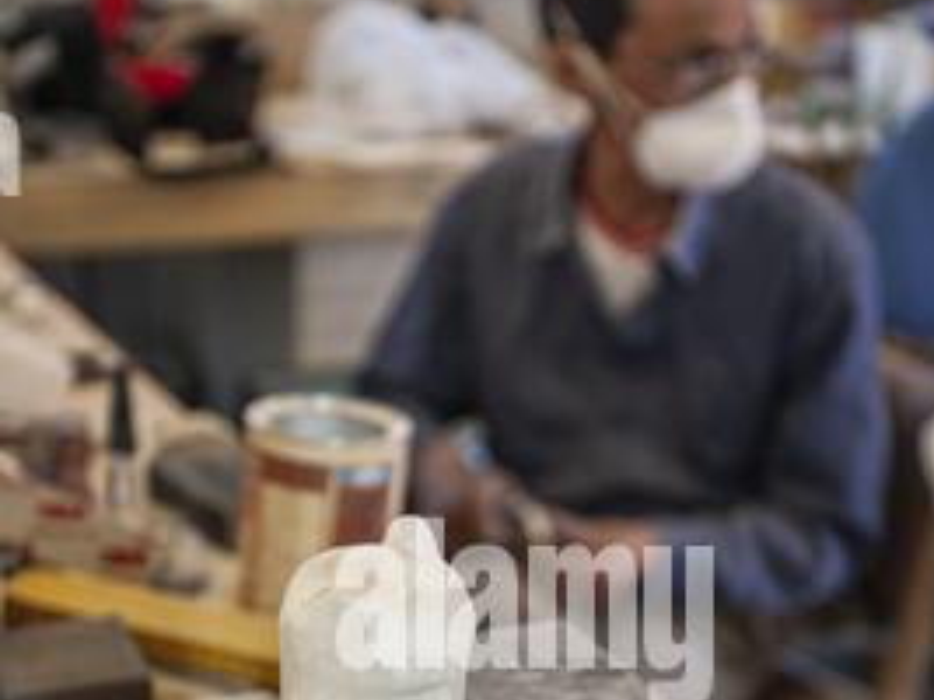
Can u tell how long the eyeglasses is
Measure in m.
0.17
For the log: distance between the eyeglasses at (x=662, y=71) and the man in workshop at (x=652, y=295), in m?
0.21
